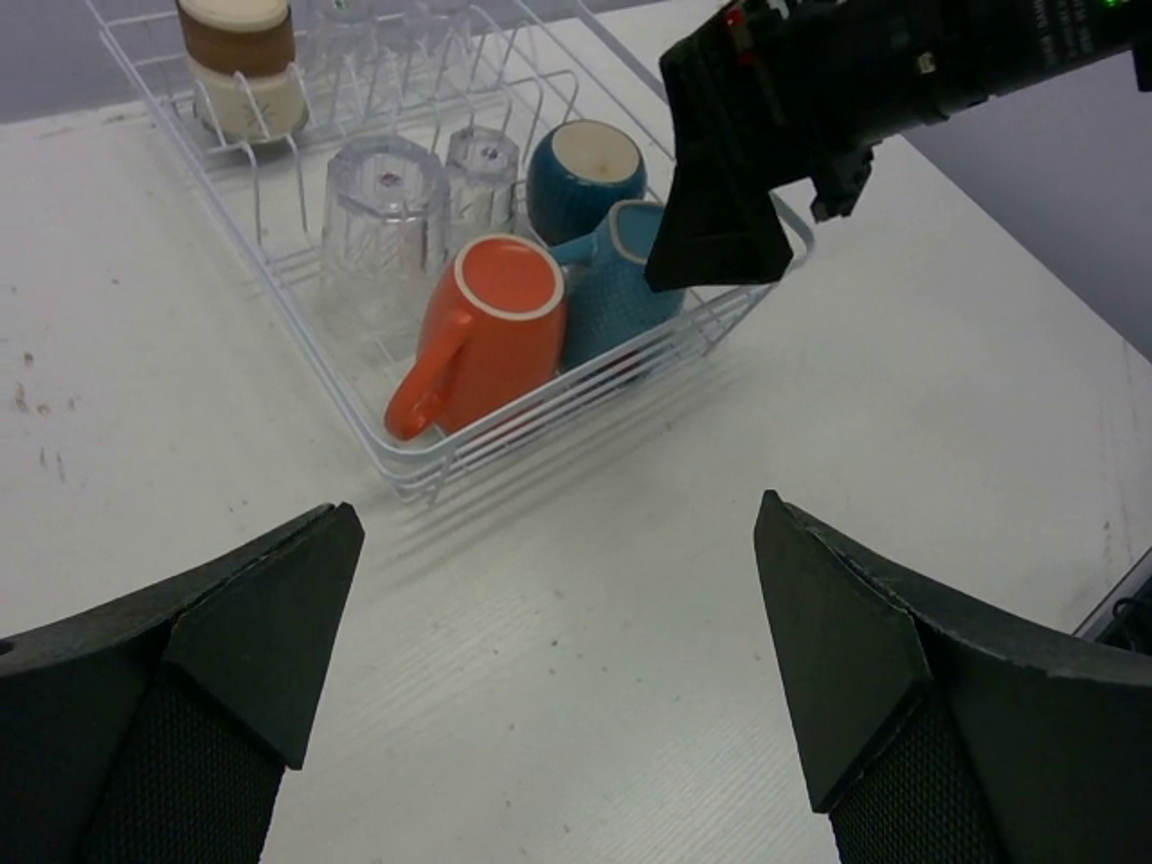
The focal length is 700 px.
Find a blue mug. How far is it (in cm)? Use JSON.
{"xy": [585, 166], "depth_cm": 47.1}
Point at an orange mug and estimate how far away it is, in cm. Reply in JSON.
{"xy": [494, 319], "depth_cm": 34.0}
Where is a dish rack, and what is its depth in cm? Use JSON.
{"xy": [522, 72], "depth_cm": 64.4}
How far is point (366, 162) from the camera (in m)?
0.388
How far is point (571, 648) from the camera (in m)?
0.394
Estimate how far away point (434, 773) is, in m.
0.349
